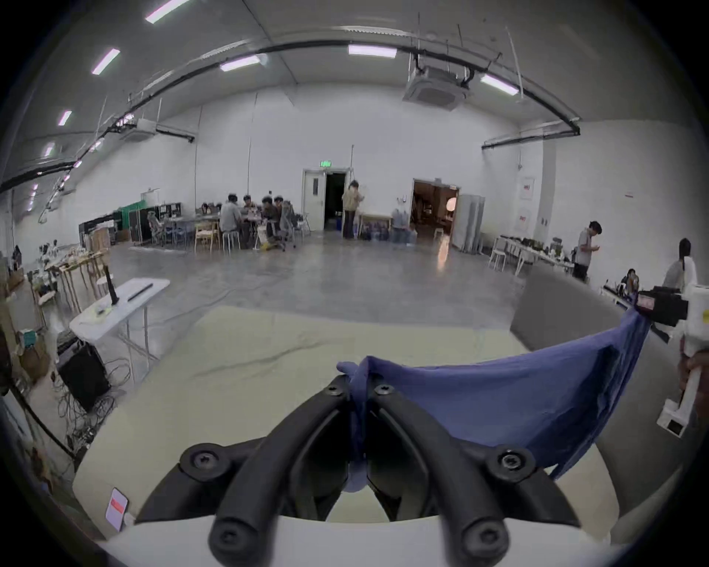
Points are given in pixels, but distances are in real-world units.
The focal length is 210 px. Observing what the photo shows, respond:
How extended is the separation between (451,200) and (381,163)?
9.611 feet

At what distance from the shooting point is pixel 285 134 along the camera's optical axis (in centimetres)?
551.1

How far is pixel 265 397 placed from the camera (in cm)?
65.5

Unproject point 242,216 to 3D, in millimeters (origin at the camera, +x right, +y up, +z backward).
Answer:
(-2589, 1566, -4224)

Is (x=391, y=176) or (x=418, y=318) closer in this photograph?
(x=418, y=318)

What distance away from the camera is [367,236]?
245.11 inches

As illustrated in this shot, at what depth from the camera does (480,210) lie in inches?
211.37

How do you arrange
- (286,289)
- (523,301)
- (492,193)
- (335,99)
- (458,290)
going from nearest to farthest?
(523,301) < (286,289) < (458,290) < (335,99) < (492,193)

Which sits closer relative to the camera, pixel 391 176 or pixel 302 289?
pixel 302 289

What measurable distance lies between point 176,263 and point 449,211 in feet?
28.414

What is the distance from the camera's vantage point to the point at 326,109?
5.188m

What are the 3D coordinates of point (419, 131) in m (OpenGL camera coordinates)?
(2.102, 4.954, -5.461)

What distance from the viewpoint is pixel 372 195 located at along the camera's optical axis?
249.65 inches

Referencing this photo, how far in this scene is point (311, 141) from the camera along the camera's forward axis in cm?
563.7

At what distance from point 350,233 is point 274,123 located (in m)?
4.673

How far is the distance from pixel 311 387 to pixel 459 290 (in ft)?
10.019

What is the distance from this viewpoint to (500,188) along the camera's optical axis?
19.667 ft

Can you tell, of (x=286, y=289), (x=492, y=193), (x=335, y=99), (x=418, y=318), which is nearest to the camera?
(x=418, y=318)

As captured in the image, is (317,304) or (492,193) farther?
(492,193)

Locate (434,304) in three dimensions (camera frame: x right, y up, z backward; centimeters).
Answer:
(104.9, -26.4, -262.8)

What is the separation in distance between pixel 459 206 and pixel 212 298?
7005 mm

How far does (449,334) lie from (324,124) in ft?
23.189

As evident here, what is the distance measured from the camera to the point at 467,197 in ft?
18.331
